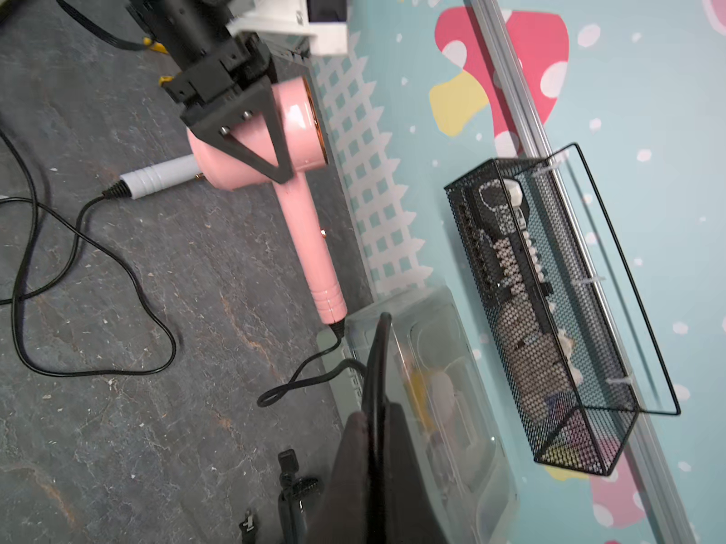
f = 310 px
point (388, 457) vs point (484, 94) nearer camera:
Point (388, 457).
nearer item, point (25, 350) vs point (226, 39):
Point (226, 39).
point (316, 419) z-depth:
0.567 m.
point-to-point distance point (316, 419)–point (98, 335):
0.352 m.
camera range to point (98, 335):
0.391 m.
camera-to-point (38, 156) distance:
0.390 m.
point (38, 156)–point (25, 350) distance:
0.226 m.
